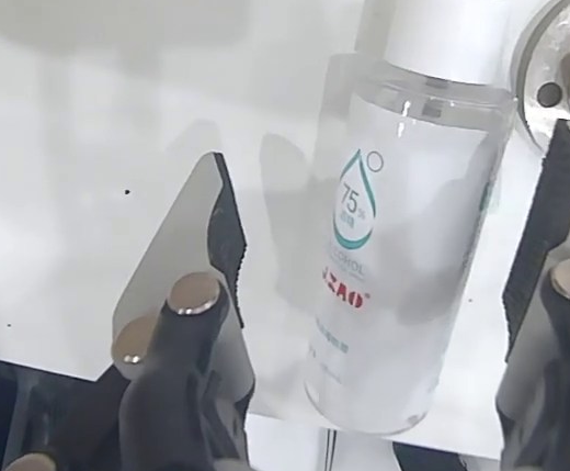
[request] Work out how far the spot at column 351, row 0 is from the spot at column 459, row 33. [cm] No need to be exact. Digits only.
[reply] 5
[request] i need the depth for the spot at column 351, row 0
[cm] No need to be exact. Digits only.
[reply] 13
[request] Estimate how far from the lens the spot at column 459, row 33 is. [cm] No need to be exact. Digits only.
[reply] 9
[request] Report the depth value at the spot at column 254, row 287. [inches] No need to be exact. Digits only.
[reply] 7
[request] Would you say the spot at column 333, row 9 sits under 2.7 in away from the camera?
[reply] nope
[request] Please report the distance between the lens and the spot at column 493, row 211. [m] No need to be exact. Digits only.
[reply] 0.15
